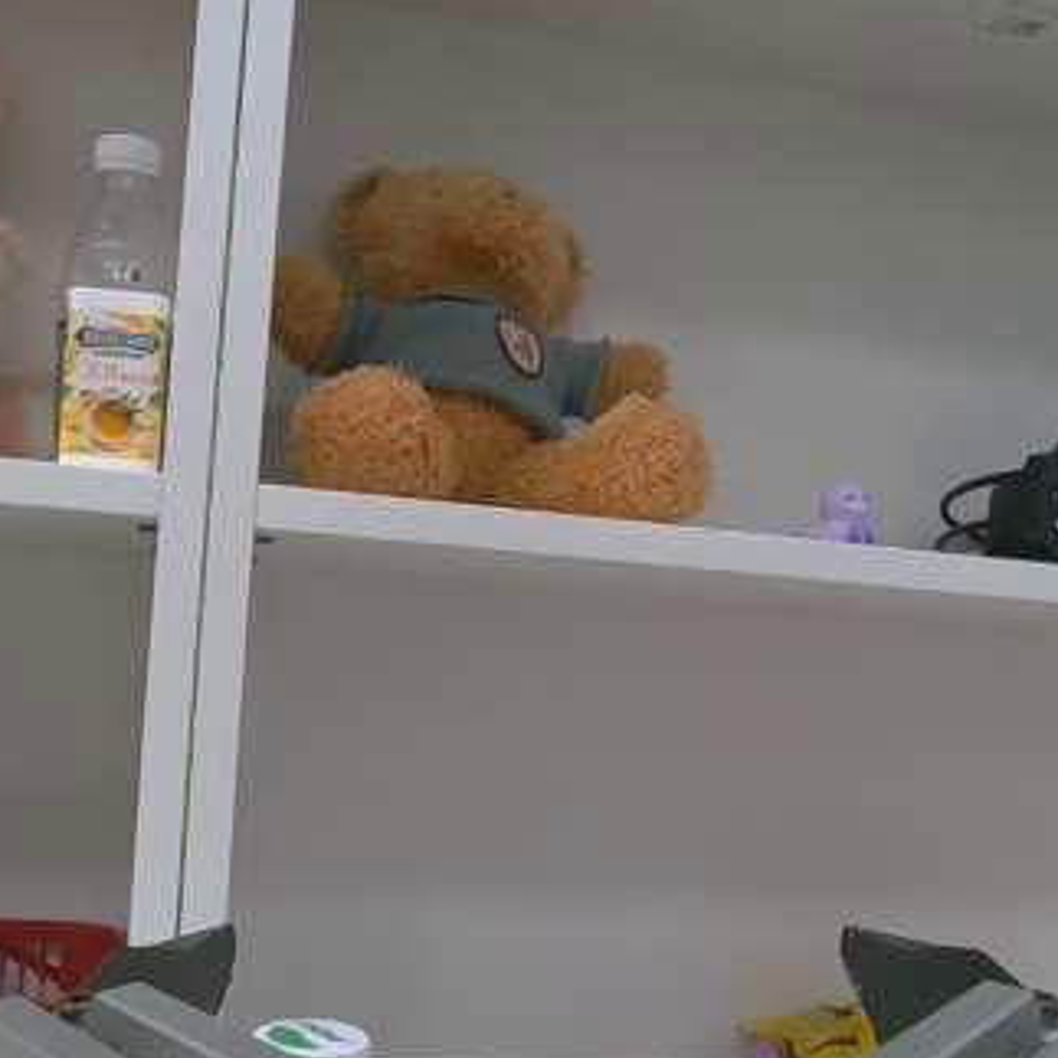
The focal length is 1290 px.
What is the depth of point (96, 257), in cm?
62.2
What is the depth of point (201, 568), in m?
0.522
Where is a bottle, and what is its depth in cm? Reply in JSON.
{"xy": [113, 329], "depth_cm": 54.1}
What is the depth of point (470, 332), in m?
0.663
